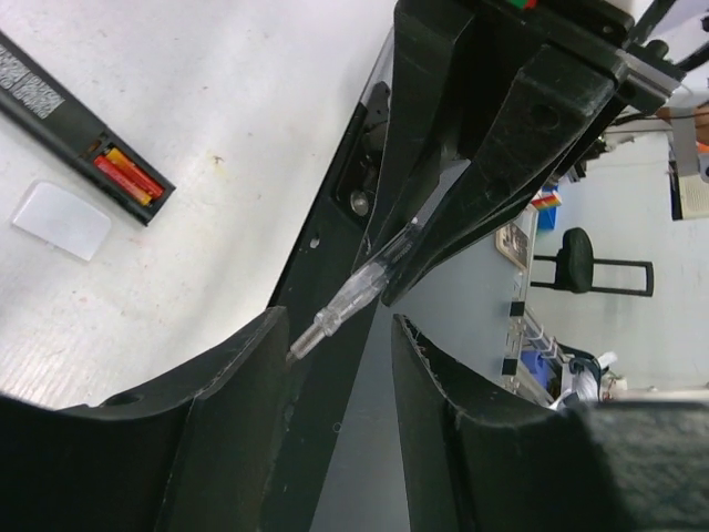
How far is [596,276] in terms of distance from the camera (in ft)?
7.772

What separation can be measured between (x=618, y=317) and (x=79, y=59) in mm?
2537

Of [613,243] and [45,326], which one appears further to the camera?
[613,243]

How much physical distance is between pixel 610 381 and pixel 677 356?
1.437m

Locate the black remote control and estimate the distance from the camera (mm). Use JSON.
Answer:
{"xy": [67, 122], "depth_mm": 271}

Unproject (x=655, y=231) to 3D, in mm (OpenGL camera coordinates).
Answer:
(1671, 220, -2375)

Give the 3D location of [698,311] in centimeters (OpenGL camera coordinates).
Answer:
(166.7, -19.7, -207.2)

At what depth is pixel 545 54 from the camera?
0.111m

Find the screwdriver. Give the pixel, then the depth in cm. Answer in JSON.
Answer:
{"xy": [360, 294], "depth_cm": 17.5}

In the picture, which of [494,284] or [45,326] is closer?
[45,326]

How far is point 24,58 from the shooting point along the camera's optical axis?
0.841ft

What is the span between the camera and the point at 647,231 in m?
2.396

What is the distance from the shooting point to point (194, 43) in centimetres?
36.1

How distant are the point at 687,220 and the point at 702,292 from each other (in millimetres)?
426

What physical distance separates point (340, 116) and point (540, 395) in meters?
0.681

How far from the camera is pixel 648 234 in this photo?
7.812 ft

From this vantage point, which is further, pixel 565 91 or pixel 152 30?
pixel 152 30

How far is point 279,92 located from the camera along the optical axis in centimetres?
43.0

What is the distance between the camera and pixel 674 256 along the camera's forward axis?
7.407ft
